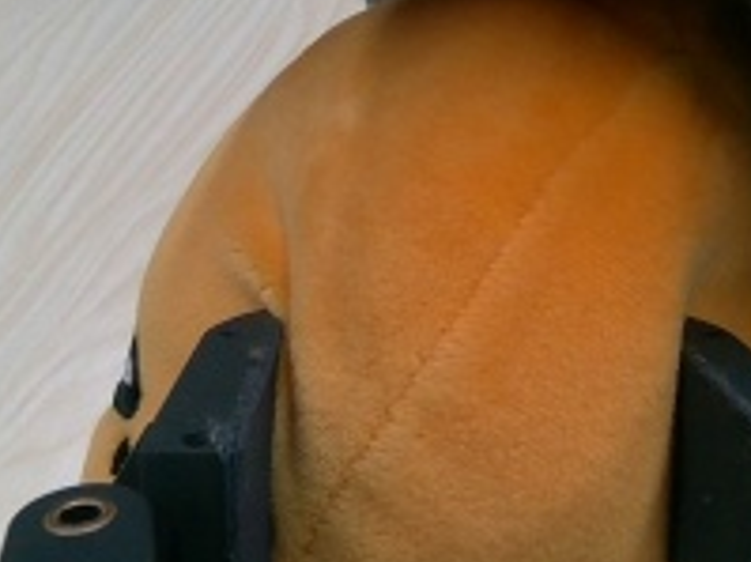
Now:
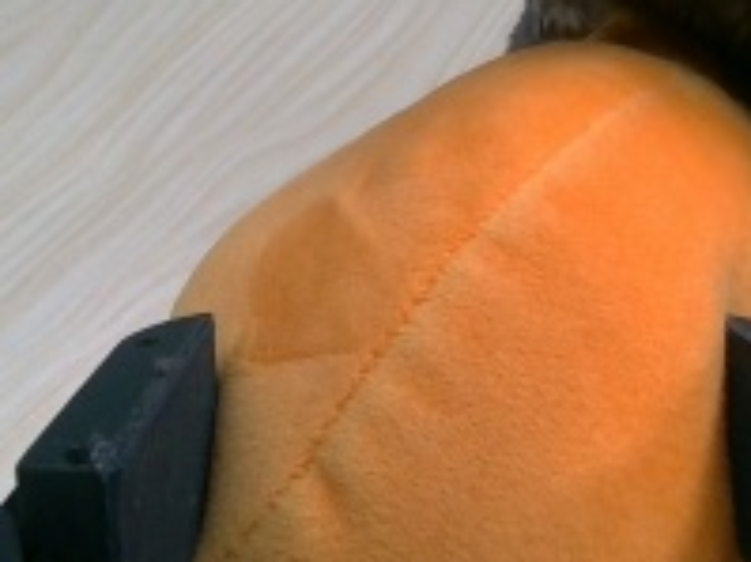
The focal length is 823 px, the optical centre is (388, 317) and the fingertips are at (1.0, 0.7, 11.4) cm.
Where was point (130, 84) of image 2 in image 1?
[19, 167]
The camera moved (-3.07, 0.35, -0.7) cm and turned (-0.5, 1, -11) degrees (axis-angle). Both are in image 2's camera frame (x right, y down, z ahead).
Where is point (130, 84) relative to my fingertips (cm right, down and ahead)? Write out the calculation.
Match in image 1: (19, 167)
Lens distortion: small
Corrected for the turn = (19, 167) rotated by (0.5, -1, 11) degrees = (38, 89)
Parallax in x = 38 − 130 = -92 px
Pixels from centre = 38 − 388 = -350 px
Depth = (focal length × move right − pixels from centre × move ahead) ÷ parallax = (823 × (-3.07) − (-350) × (-0.7)) ÷ (-92) = (-2526.61 − 245) ÷ (-92) = -2771.61 ÷ (-92) = 30.1 cm
Right of the camera = (x − centre x) × depth ÷ focal length = (130 − 388) × 30.1 ÷ 823 = -9.4 cm
Down from the camera = (y − centre y) × depth ÷ focal length = (84 − 317) × 30.1 ÷ 823 = -8.5 cm
From the fingertips = (right, down, depth) − fingertips = (-9.4, -8.5, 30.1) − (1.0, 0.7, 11.4) = (-10.4, -9.2, 18.7) cm
Between the fingers? no
